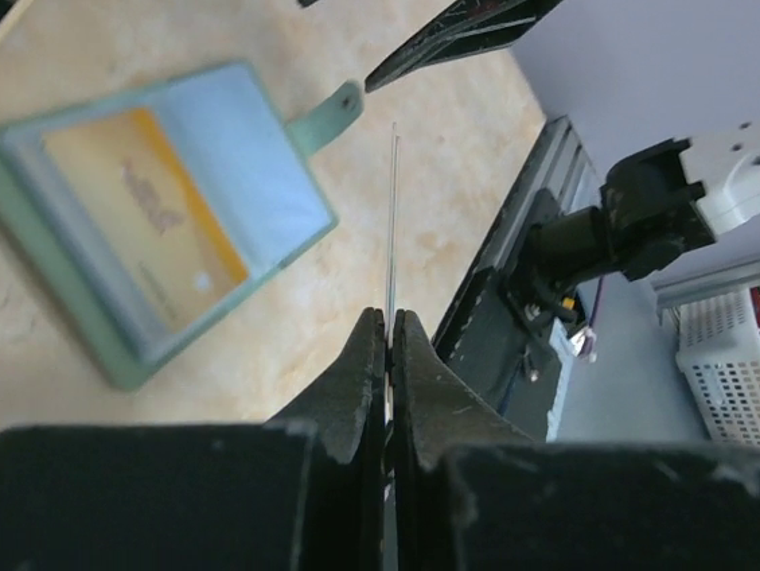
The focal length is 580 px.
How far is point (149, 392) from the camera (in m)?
0.22
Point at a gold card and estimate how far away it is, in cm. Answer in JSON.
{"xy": [113, 154], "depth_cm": 22.7}
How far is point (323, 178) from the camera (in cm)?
34.2
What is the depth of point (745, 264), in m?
0.80
